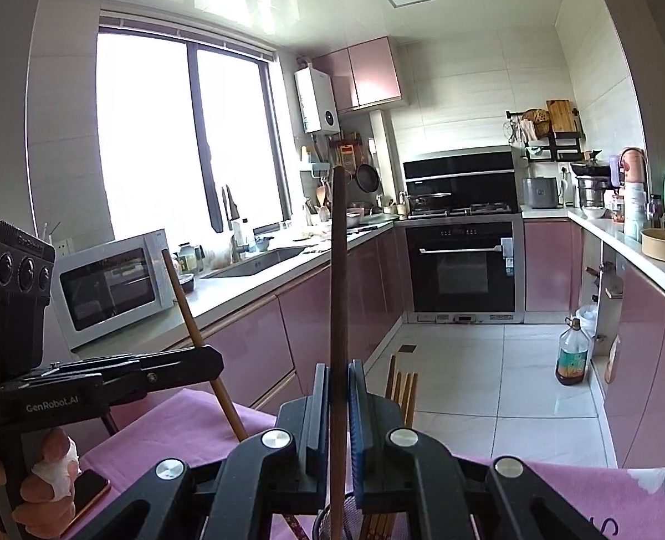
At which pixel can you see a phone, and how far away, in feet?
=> (87,489), 1.1ft
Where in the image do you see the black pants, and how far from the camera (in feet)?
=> not in this picture
